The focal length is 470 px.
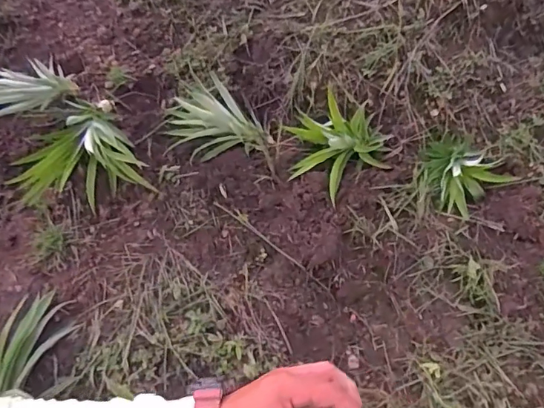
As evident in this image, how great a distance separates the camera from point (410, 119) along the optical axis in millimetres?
1575

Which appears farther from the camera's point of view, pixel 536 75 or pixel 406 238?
pixel 536 75

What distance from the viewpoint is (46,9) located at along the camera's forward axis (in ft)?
6.208

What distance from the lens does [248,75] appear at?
5.487 feet

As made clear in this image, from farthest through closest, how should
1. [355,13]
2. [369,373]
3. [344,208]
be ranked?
1. [355,13]
2. [344,208]
3. [369,373]

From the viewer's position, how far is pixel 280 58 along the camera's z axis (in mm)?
1662

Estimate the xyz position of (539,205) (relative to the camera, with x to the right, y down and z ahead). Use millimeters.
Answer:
(800, 6, 1366)

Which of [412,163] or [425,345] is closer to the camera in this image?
[425,345]

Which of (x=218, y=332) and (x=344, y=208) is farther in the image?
(x=344, y=208)

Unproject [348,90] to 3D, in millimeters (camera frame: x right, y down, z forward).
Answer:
(262, -389, 1600)

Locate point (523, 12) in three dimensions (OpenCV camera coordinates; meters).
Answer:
(0.908, -0.690, 1.654)

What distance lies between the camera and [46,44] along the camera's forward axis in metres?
1.837

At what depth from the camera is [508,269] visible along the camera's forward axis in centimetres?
132.4

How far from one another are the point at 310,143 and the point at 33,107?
95.9 cm

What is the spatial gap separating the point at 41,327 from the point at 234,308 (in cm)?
53.5

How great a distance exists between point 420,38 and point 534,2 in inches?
18.20

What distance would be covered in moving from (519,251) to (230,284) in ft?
2.804

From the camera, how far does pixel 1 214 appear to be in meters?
1.569

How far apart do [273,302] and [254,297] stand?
0.189 ft

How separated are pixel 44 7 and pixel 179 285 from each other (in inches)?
50.68

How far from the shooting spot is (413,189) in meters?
1.412

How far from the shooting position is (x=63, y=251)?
147.0cm

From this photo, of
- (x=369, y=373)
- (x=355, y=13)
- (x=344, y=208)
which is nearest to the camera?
(x=369, y=373)
